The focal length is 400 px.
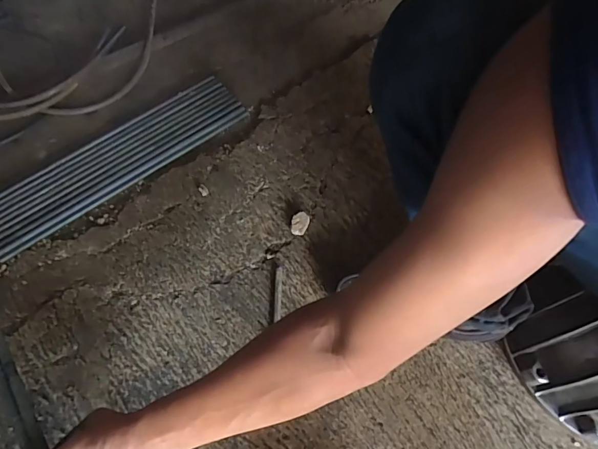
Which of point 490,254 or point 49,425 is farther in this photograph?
point 49,425

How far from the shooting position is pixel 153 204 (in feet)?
2.313

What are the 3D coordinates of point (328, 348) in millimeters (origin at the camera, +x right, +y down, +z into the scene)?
(26, 111, 357)

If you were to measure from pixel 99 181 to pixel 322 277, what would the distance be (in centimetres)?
44.0

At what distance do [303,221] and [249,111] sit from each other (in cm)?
28.8

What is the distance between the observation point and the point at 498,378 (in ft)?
1.922

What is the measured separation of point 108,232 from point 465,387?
611 mm

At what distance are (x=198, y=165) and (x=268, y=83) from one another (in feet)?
0.895

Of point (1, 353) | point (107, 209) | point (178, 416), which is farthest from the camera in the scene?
point (107, 209)

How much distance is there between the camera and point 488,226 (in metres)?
0.226

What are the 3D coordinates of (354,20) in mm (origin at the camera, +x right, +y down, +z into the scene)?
(137, -503, 991)

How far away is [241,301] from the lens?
0.623 m

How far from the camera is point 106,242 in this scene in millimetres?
667

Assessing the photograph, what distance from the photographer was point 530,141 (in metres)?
0.191

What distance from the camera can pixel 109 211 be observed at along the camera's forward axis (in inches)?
27.69

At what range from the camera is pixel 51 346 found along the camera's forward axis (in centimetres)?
58.7

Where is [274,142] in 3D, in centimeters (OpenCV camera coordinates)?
(-4.8, -15.8, 77.7)

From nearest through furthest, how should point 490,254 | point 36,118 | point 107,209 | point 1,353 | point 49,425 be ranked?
point 490,254 → point 1,353 → point 49,425 → point 107,209 → point 36,118

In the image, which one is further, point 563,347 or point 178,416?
point 563,347

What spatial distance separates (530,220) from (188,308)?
1.688ft

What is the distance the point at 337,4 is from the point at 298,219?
661mm

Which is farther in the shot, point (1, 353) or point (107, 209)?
point (107, 209)

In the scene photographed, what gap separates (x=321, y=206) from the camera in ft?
2.333
